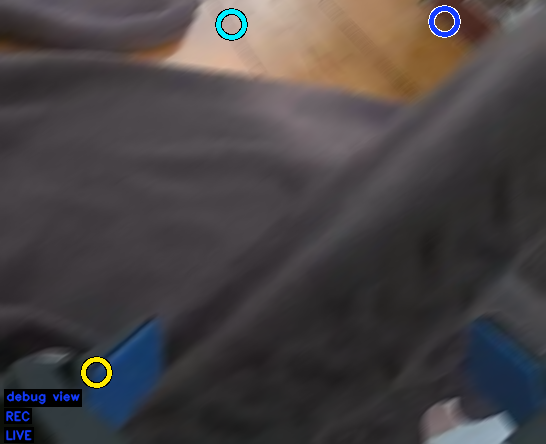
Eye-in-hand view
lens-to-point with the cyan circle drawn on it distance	729 millimeters
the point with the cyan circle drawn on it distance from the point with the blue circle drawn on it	780 millimeters
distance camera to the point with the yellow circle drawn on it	101 millimeters
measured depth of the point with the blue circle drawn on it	1311 millimeters
